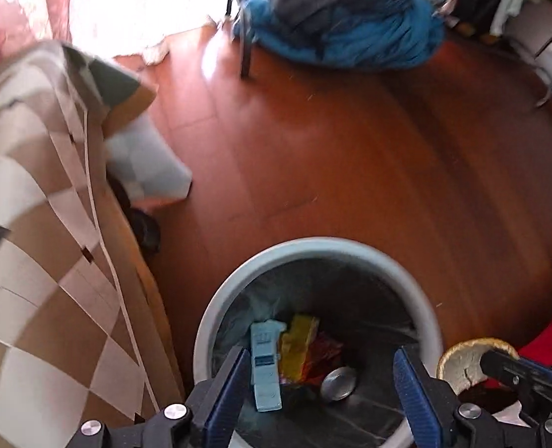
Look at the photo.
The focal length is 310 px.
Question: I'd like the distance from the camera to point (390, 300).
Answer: 31.8 cm

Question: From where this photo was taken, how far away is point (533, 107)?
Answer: 97.3 cm

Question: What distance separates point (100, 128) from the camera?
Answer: 33.0 cm

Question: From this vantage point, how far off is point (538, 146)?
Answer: 85.6 cm

